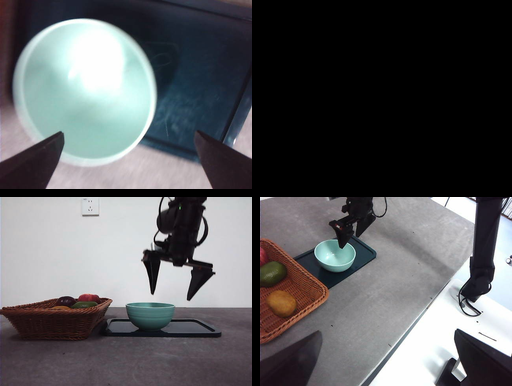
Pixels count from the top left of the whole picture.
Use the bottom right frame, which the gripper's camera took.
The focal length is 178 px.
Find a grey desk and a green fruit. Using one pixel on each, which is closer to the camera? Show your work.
Grey desk: at (398, 284), depth ≈ 60.1 cm
Green fruit: at (271, 273), depth ≈ 46.3 cm
Compare the depths: 46.3 < 60.1
Answer: green fruit
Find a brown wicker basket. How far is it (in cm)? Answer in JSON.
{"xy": [303, 289], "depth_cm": 49.4}
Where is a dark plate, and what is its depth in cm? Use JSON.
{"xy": [363, 256], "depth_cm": 64.5}
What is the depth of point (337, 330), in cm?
46.4
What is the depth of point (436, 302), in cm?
58.3
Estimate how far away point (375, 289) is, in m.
0.57
